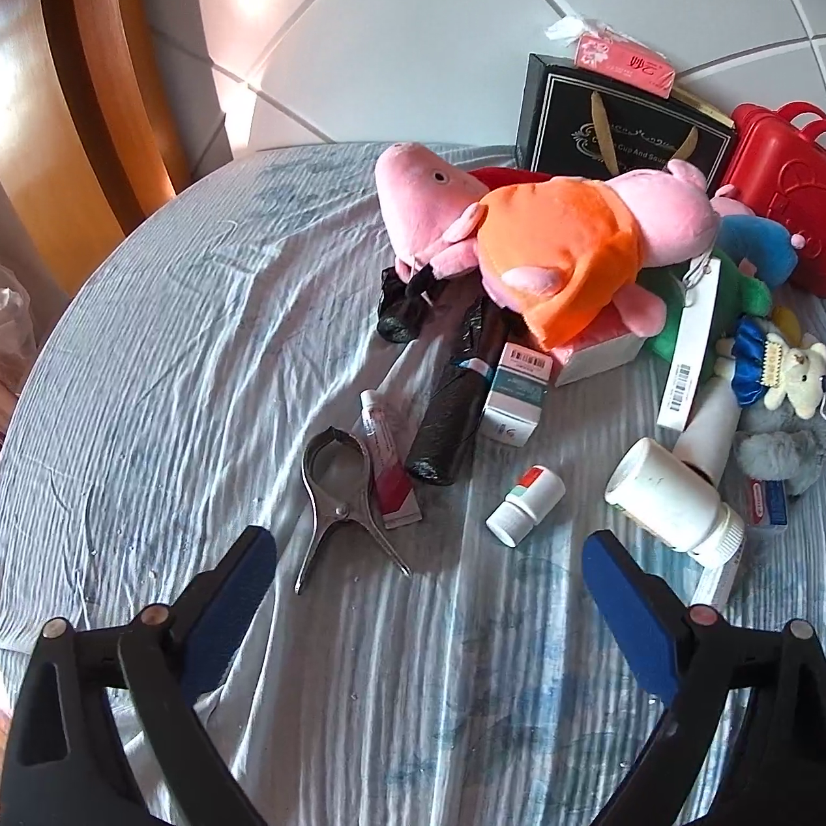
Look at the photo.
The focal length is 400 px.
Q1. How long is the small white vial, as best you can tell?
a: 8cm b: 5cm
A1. b

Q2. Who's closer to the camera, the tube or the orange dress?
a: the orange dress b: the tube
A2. a

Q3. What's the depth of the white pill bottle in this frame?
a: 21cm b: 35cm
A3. a

